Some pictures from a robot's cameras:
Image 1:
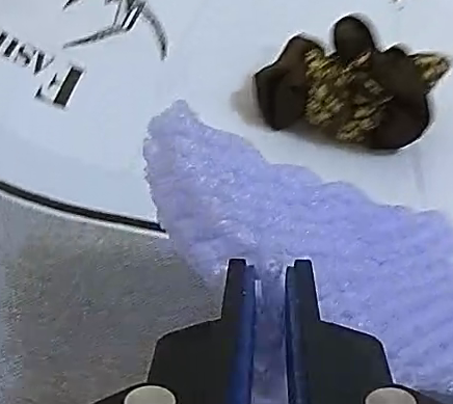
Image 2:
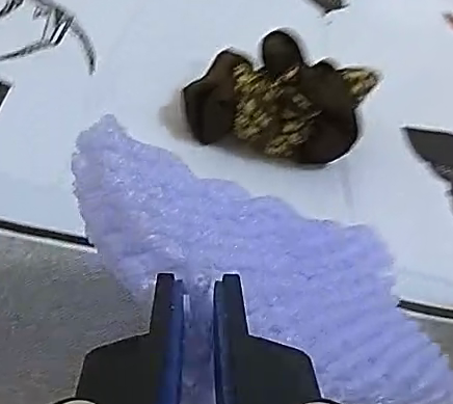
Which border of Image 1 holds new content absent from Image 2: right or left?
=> left
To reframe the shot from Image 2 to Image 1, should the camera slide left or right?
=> left
